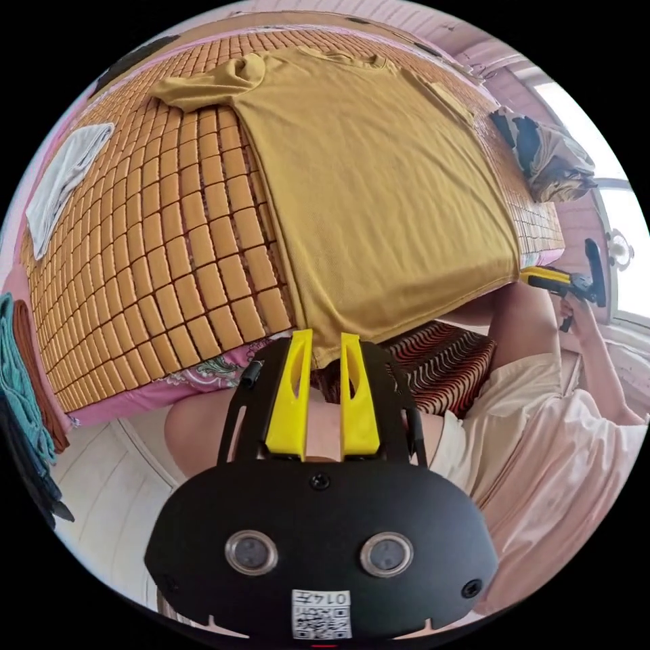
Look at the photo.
1. What distance separates the point at (269, 171) from the camera? I need it in centimeters. Leave out the unit.
16.7
2. Distance of the point at (319, 322) from the lens? I need it in centimeters. Leave out the unit.
21.5
3. How far is the point at (474, 388) to the point at (344, 479)? I need it in centimeters. Leave out the unit.
41.8
4. How far away does the point at (409, 300) sit from the point where this was shot? I need it in centimeters. Leave out the unit.
24.5
5. how far is it the point at (317, 216) to the point at (483, 311)
I need it in centimeters. Leave out the unit.
59.5
6. Distance of the point at (483, 311) from the lens? I need it in centimeters. Leave out the unit.
48.7
